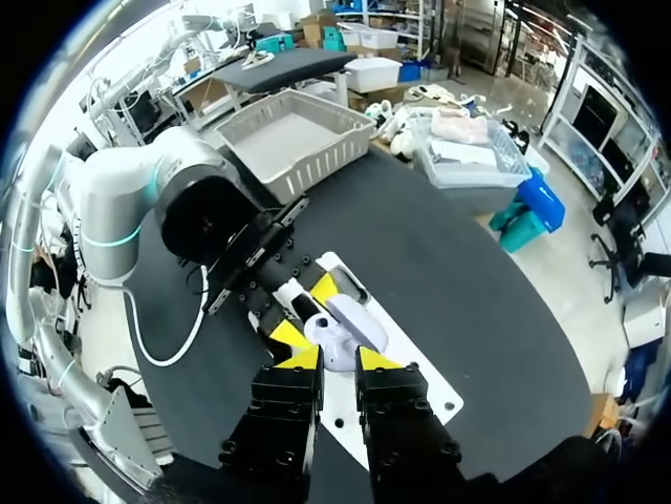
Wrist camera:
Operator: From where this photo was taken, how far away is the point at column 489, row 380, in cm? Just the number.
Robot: 23.4
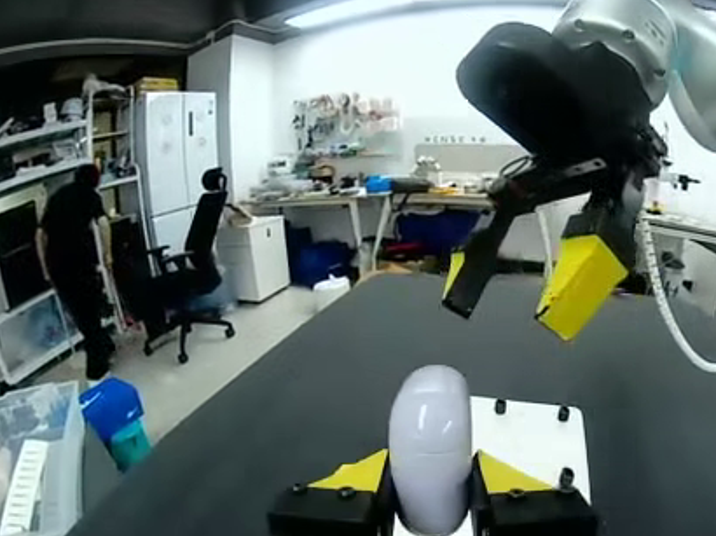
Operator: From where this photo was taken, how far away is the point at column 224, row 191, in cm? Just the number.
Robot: 225.0
